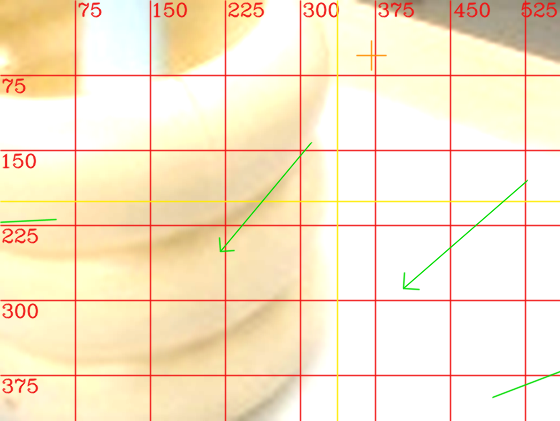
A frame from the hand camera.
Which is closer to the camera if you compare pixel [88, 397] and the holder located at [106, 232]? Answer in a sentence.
Of pixel [88, 397] and the holder located at [106, 232], the shallower in depth is the holder located at [106, 232].
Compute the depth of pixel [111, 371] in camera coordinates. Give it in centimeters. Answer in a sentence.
Pixel [111, 371] appears at a camera distance of 21.2cm.
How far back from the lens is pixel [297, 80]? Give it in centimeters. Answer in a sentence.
The range from the camera to pixel [297, 80] is 19.8cm.
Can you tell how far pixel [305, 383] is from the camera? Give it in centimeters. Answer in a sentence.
Pixel [305, 383] is at a depth of 25.2cm.
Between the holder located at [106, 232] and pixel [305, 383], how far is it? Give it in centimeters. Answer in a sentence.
Measured in 3D, the distance from pixel [305, 383] to the holder located at [106, 232] is 8.9cm.
